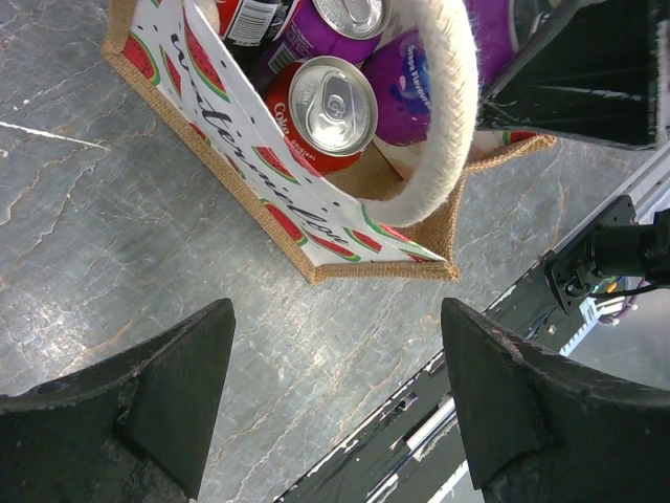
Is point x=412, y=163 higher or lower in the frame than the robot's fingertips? In the frame, point x=412, y=163 appears higher than the robot's fingertips.
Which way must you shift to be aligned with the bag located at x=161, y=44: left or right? It's left for the bag located at x=161, y=44.
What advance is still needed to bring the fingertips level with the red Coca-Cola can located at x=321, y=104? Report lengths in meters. The red Coca-Cola can located at x=321, y=104 is 0.116 m ahead.
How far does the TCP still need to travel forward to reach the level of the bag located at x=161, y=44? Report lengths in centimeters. Something like 14.9 cm.
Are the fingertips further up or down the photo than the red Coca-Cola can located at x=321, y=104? In the photo, the fingertips appear further down.
